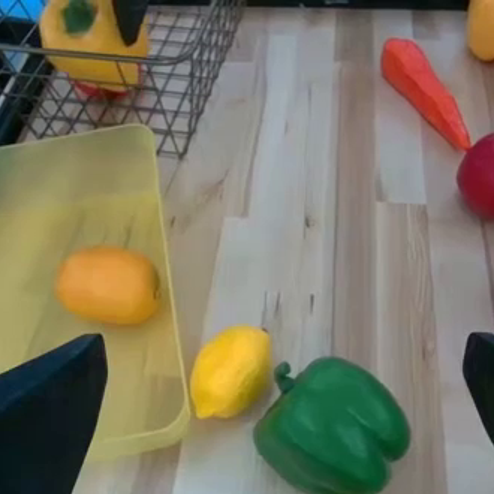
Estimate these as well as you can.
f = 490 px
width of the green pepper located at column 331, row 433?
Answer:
Maybe 7.2 cm.
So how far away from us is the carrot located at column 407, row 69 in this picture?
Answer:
It's about 47.3 cm away.
